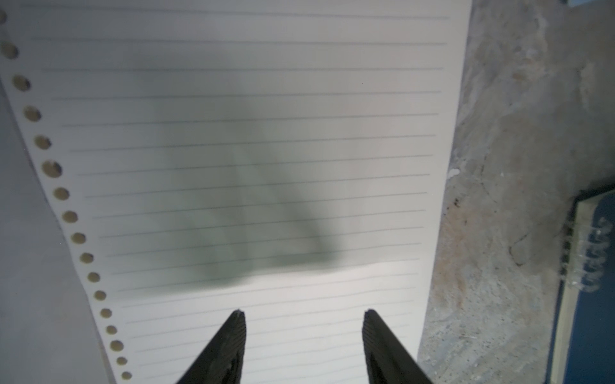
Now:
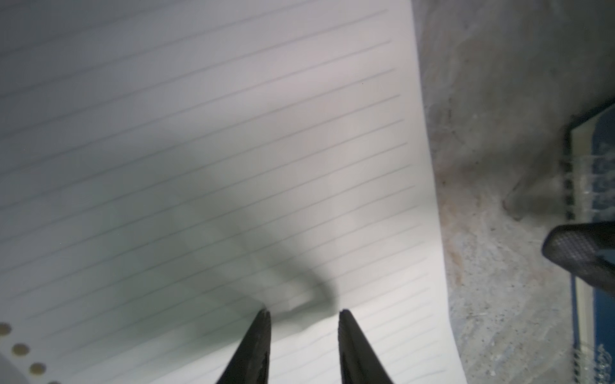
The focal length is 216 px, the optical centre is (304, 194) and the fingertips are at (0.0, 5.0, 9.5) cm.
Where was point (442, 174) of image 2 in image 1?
[465, 214]
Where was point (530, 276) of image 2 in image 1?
[519, 315]
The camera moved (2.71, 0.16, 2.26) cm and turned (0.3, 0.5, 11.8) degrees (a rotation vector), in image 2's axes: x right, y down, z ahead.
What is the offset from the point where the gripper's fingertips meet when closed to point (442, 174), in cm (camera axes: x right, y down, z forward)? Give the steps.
Same point in image 1: (465, 214)
Lens distortion: small
With the camera's turn undone = (465, 214) rotated by (-0.3, -0.5, -11.8) degrees = (463, 182)
Shift in x = 463 - 442 = 21 px
Pixels from centre = 463 - 304 = 159 px
Depth = (focal length · move right - pixels from centre · move ahead) / shift = (216 · 2.71 - 159 · 2.26) / 21 = (585.36 - 359.34) / 21 = 226.02 / 21 = 10.8 cm
Right of the camera = (x - centre x) · depth / focal length = (442 - 304) · 10.8 / 216 = 6.9 cm
Down from the camera = (y - centre y) · depth / focal length = (174 - 194) · 10.8 / 216 = -1.0 cm
From the fingertips = (right, down, depth) - fingertips = (6.9, -1.0, 10.8) - (0.0, 5.0, 9.5) = (6.9, -6.0, 1.3) cm
Would the fingertips close on that exact spot? no
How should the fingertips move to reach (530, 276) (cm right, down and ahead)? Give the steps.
Same point in image 1: (519, 315)
Lens distortion: small
With the camera's turn undone = (519, 315) rotated by (-0.3, -0.5, -11.8) degrees = (536, 269)
Shift in y = 269 - 276 = -7 px, too small to triangulate
Depth by eye ≈ 13.0 cm
Right of the camera ≈ 13.7 cm
Down from the camera ≈ 4.7 cm
From the fingertips = (right, down, depth) - fingertips = (13.7, 4.7, 13.0) - (0.0, 5.0, 9.5) = (13.7, -0.3, 3.5) cm
Would the fingertips close on that exact spot? no
